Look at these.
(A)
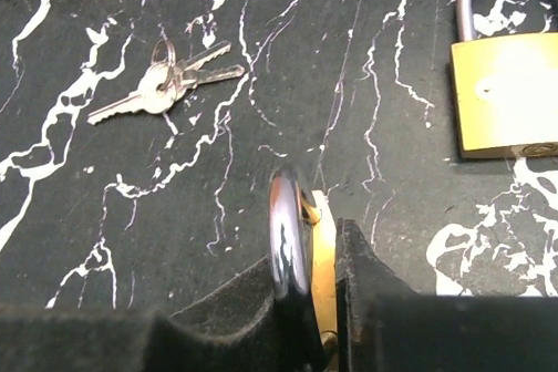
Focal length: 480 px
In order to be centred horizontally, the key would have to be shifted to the right.
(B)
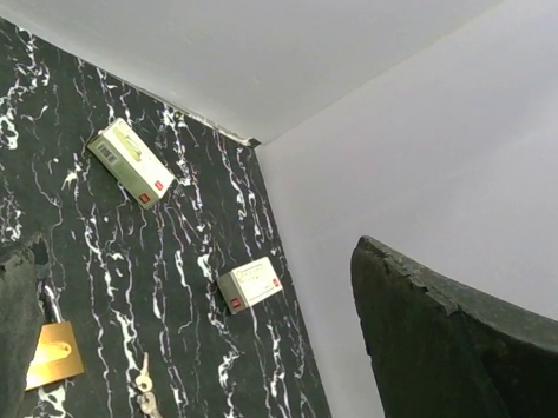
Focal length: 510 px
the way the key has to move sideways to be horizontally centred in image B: right.
